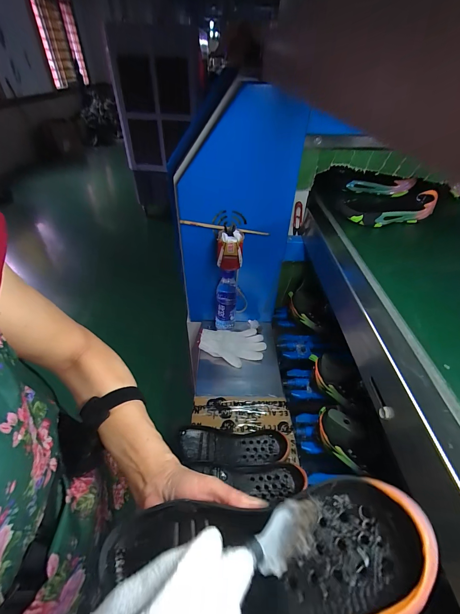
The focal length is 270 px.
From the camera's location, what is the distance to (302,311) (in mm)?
895

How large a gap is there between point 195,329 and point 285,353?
0.311m

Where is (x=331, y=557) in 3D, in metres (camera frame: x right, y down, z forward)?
(0.073, 0.181, 0.198)

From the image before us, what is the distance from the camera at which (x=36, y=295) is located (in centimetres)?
29.9

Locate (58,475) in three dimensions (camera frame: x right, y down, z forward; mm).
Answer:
(-206, 203, 329)

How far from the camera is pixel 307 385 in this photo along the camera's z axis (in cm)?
77.8

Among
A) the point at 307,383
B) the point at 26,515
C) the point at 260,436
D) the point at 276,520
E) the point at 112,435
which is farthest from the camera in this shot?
the point at 307,383

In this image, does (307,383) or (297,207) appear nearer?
(297,207)

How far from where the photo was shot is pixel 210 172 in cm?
62.0

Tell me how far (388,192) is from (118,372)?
2.641ft

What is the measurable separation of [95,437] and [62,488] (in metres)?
0.060

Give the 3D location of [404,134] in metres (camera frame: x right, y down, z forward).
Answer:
(0.373, -0.367, 0.584)

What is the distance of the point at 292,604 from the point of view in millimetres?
188

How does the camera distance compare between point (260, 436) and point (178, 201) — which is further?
point (178, 201)

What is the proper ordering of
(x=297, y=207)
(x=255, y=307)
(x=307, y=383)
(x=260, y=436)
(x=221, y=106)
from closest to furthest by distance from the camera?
(x=221, y=106), (x=260, y=436), (x=297, y=207), (x=307, y=383), (x=255, y=307)

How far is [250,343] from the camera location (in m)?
0.840

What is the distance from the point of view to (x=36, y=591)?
25.5cm

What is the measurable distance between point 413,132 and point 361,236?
22.6 cm

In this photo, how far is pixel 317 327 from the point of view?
0.881 m

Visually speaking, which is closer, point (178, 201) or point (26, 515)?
point (26, 515)

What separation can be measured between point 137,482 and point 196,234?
577 millimetres

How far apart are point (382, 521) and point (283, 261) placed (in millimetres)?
619

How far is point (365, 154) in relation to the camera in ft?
2.020
